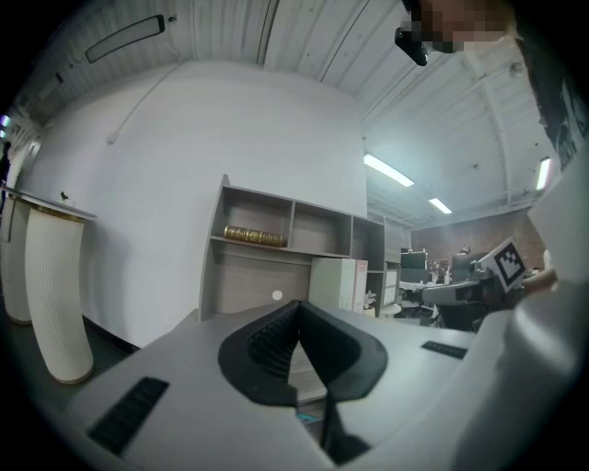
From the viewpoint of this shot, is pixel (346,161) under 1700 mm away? Yes
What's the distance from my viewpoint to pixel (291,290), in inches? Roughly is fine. Roughly 26 in.
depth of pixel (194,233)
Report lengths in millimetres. Close to 571 mm.
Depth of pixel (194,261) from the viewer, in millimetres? Pixel (194,261) sits about 556 mm away.
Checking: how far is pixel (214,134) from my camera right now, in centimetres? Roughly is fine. Maybe 65 cm.
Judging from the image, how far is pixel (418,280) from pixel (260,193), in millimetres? Just about 2763 mm.
